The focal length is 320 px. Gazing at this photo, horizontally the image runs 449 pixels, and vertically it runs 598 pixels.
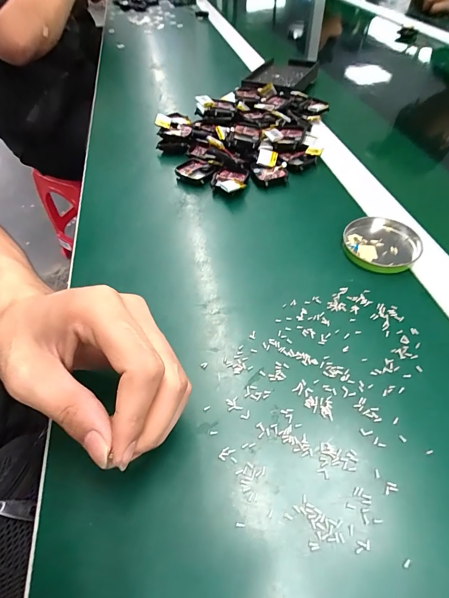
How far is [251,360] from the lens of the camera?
0.764 feet

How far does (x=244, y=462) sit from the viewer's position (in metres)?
0.192

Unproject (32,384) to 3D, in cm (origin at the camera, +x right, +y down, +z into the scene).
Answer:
(-8.9, 4.0, 14.9)

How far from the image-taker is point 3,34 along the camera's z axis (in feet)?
2.002

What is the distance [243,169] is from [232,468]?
31.0 cm

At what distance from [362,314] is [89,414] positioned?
204 mm

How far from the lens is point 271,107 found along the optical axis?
1.389ft

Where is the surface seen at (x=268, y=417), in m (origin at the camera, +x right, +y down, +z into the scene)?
(0.029, 0.076, 0.207)

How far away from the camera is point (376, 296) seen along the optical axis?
0.260 m

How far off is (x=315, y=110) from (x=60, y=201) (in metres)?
1.292

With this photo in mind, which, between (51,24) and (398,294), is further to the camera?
(51,24)

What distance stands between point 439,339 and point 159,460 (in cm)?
21.2

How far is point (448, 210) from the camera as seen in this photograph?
132.7cm

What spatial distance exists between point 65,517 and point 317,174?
386 mm

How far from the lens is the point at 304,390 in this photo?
0.216 meters

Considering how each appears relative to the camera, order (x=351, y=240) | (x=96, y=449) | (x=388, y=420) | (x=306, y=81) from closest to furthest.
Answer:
(x=96, y=449) < (x=388, y=420) < (x=351, y=240) < (x=306, y=81)

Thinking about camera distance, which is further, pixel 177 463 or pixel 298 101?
pixel 298 101

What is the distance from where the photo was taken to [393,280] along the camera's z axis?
274 millimetres

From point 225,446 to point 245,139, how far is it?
13.42 inches

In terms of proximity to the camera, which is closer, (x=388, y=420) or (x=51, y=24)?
(x=388, y=420)

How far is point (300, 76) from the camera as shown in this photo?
53.2 centimetres

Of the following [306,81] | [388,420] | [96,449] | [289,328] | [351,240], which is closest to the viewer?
[96,449]

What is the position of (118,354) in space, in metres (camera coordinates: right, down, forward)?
(-0.047, 0.025, 0.143)
